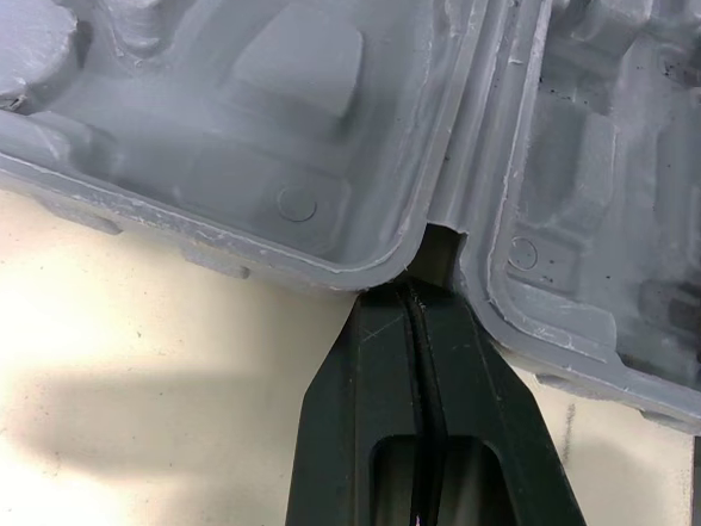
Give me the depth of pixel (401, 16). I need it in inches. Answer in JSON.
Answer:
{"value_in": 4.6}
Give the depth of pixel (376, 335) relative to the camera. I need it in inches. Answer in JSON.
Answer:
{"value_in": 2.8}
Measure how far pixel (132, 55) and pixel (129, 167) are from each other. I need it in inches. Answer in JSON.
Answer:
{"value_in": 1.1}
